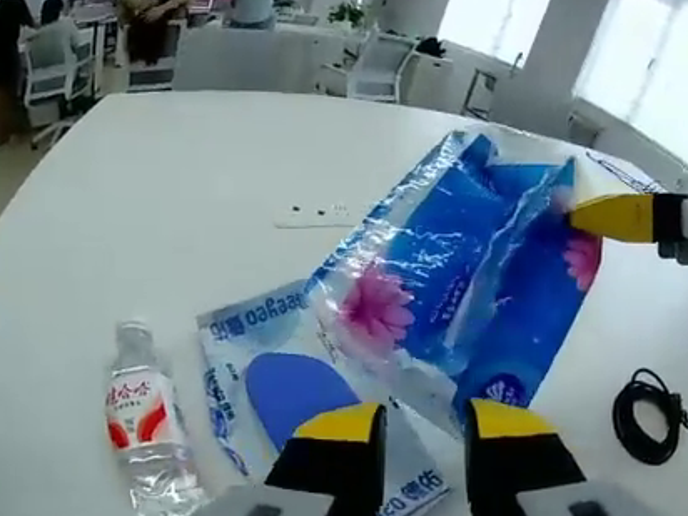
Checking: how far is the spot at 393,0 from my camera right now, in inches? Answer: approximately 186.0 in
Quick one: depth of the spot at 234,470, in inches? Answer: approximately 7.9 in
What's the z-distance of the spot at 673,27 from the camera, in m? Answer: approximately 1.186 m
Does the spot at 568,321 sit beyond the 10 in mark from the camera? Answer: no
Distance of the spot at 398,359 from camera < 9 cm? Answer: no
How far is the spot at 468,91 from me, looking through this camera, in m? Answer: approximately 2.932 m
